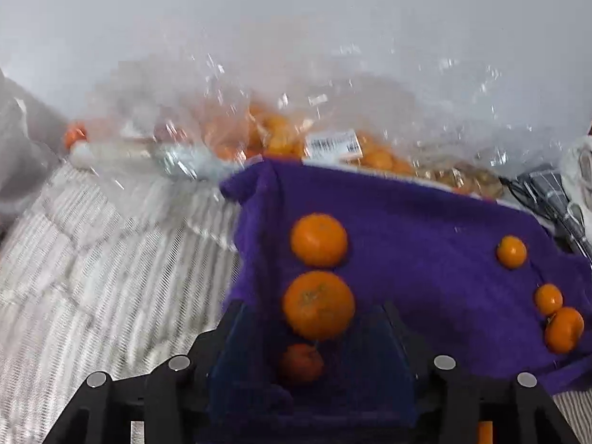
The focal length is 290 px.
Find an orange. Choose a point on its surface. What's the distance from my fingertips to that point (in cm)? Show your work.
Where the fingertips would meet: at (311, 307), depth ≈ 13.1 cm
Orange: at (317, 304), depth ≈ 15.4 cm
Ahead = object depth − fingertip depth = 15.4 − 13.1 = 2.3 cm
Right of the fingertips ≈ 0.3 cm
Down from the fingertips ≈ 0.4 cm
Total distance = √(ahead² + right² + down²) = √(2.3² + 0.3² + 0.4²) = 2.4 cm
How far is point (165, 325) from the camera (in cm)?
15.7
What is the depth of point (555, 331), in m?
0.18
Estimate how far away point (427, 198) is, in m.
0.27
